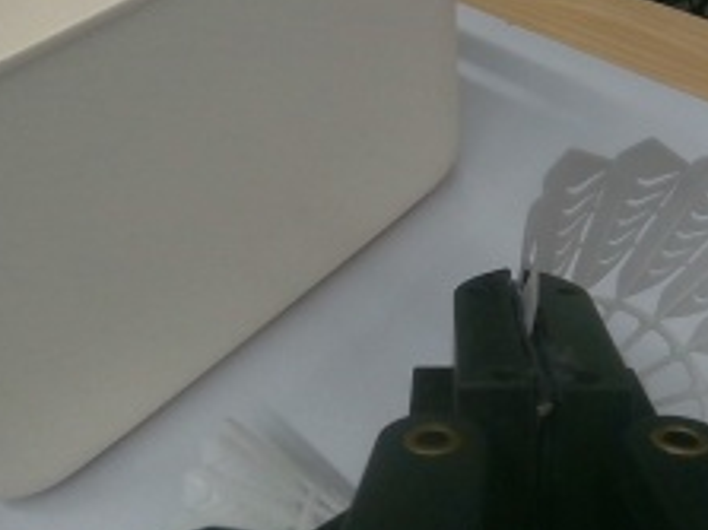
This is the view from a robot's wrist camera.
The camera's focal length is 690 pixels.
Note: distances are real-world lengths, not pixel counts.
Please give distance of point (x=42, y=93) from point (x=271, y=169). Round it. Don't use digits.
eight centimetres

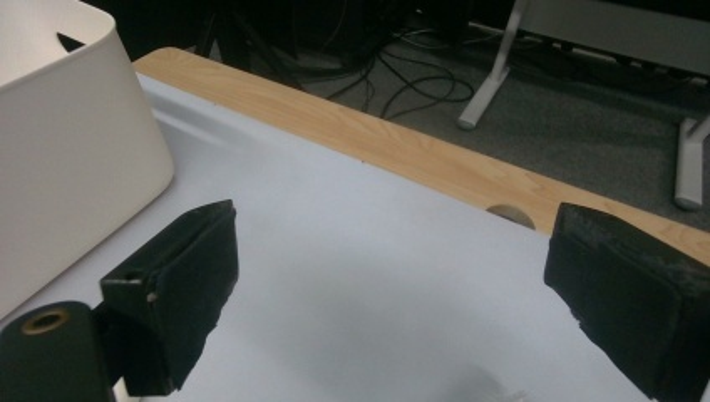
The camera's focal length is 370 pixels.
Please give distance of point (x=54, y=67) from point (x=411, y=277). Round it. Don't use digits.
twenty-seven centimetres

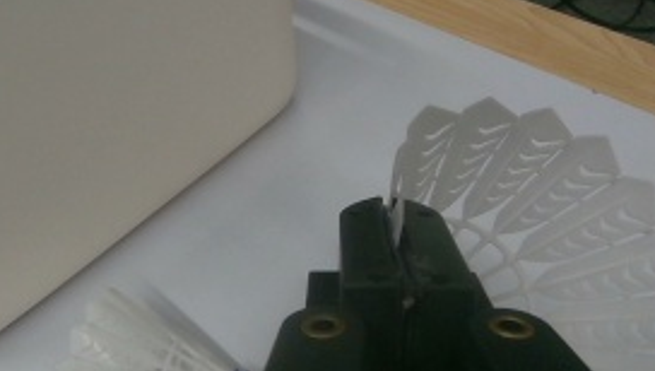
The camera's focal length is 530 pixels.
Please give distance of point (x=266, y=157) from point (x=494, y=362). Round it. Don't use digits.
twenty-five centimetres

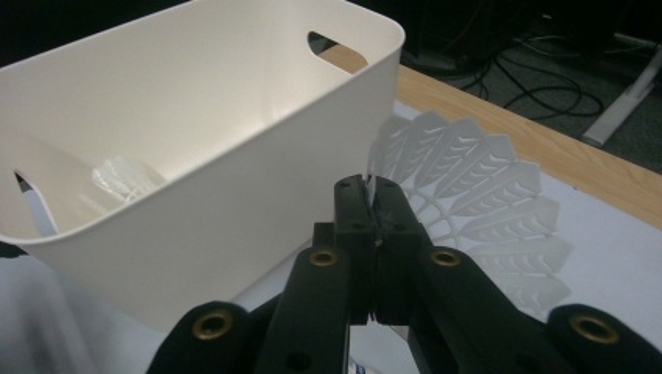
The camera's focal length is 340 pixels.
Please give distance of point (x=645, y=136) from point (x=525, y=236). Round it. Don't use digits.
one hundred forty-nine centimetres

